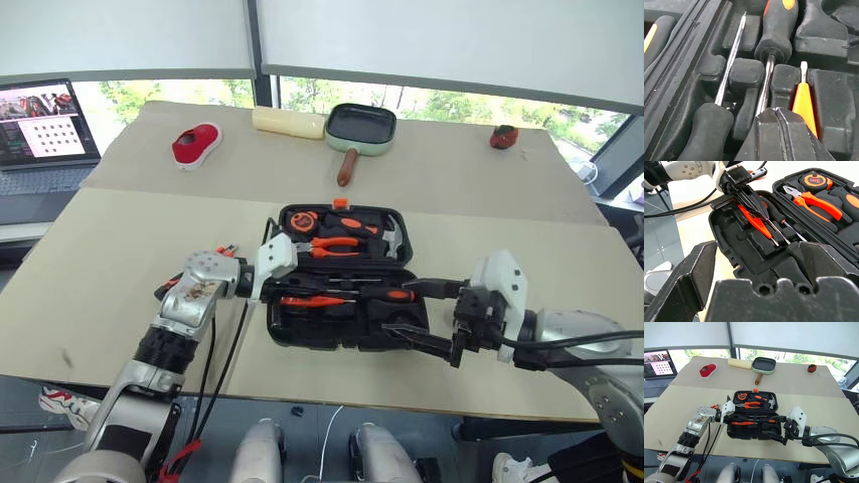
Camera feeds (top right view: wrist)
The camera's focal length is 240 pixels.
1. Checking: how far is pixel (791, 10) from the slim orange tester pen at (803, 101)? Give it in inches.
3.4
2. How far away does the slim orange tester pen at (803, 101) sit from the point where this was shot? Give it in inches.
4.7
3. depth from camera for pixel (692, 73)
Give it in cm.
13.1
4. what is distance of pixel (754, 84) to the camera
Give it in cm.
12.8
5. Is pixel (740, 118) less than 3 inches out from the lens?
Nope.
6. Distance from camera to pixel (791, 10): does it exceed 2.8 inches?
Yep.
